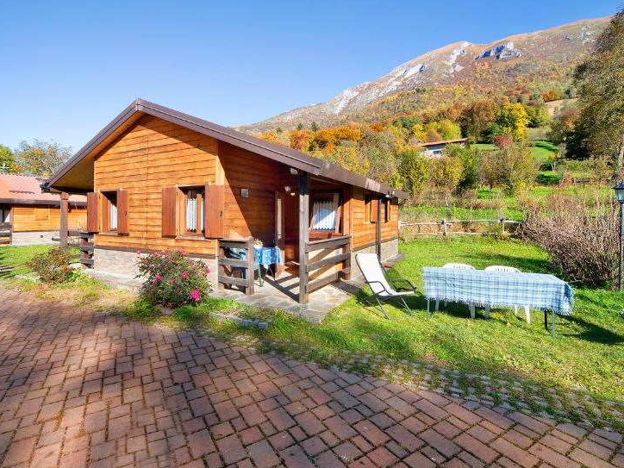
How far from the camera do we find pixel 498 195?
2041 centimetres

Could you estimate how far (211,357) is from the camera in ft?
13.7

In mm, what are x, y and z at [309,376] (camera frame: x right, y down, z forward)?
(-43, 1570, 3786)

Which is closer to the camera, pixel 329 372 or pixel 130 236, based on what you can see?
pixel 329 372

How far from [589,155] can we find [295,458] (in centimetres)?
3400

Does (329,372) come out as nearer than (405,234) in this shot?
Yes

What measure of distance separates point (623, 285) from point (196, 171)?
31.1ft

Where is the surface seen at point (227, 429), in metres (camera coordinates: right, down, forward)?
(-0.73, 1.64, 2.85)

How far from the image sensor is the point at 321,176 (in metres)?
5.45

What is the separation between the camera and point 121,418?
2.96m

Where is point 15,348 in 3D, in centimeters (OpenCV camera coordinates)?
(-403, 154, 433)

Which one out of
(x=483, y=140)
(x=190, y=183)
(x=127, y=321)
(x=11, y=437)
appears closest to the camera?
(x=11, y=437)

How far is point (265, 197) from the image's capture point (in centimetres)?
839

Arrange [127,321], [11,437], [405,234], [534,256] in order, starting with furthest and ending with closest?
[405,234], [534,256], [127,321], [11,437]

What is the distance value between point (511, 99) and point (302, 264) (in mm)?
57949

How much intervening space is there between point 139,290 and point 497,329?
22.8 ft

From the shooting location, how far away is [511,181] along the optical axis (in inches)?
791

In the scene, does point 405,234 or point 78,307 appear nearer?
point 78,307

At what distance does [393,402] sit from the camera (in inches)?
131

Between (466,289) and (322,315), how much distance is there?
2315mm

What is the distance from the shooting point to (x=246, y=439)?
8.99 ft

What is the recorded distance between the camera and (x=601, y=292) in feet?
23.8

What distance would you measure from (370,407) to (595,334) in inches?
164
